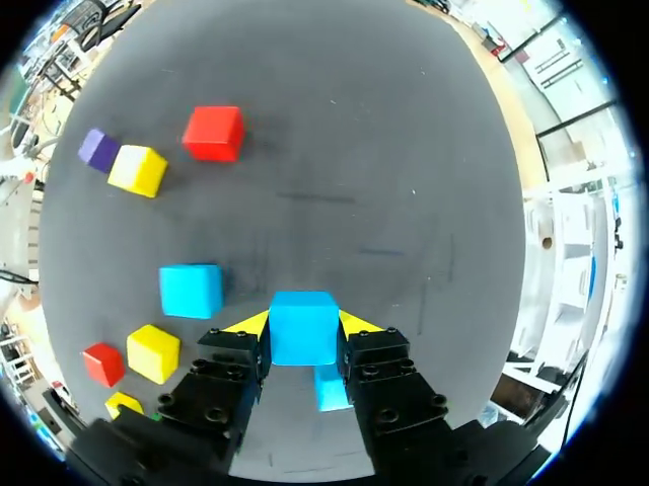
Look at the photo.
- What's the distance to point [258, 109] from the camera position? In millimeters, please.
- approximately 146 millimetres
- Depth estimate for the held blue cube seen at [302, 329], please. In millimeters, please.
- approximately 87 millimetres
- Looking at this photo, is point [453, 319] or point [185, 166] farther from where the picture was taken?
- point [453, 319]
- Please report the distance between the lens and point [491, 284]. In millimeters, please.
- approximately 170 millimetres
